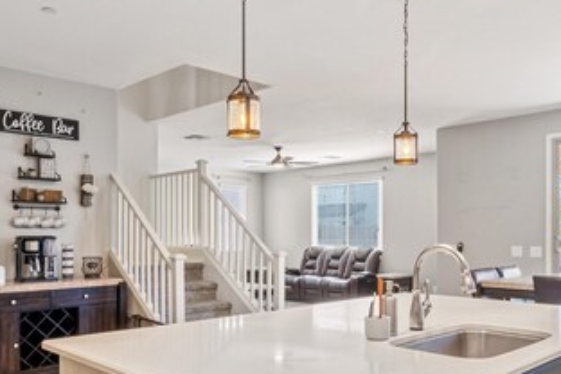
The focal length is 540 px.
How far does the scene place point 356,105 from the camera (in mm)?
6215

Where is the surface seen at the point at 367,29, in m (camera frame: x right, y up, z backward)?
(0.61, 1.08, -3.96)

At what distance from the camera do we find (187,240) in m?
5.84

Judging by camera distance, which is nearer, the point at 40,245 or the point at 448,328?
the point at 448,328

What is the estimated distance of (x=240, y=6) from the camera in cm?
362

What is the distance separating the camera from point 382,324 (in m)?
2.07

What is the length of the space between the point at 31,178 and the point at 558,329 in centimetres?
444

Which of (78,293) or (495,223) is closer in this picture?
(78,293)

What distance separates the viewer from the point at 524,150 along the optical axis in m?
6.50

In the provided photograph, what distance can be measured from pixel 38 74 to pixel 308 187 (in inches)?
282

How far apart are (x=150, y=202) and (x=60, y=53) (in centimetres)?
201

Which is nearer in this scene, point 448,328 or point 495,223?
point 448,328

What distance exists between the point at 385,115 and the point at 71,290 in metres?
4.12

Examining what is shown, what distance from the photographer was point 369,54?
14.8 feet

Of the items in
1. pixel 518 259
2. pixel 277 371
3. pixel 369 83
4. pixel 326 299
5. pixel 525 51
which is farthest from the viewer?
pixel 326 299

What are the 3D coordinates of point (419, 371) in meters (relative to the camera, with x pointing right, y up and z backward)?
(0.42, -0.56, -1.59)

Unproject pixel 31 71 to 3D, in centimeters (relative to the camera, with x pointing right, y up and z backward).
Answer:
(-224, 101, -503)

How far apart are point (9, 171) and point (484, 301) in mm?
4109

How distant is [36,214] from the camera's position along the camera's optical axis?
5006mm

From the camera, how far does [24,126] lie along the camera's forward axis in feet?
16.3

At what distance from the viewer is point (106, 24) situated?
3.91 meters

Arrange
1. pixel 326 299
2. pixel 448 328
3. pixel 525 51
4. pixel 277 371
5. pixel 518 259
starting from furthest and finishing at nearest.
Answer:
pixel 326 299 → pixel 518 259 → pixel 525 51 → pixel 448 328 → pixel 277 371

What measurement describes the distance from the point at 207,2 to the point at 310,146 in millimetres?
5469
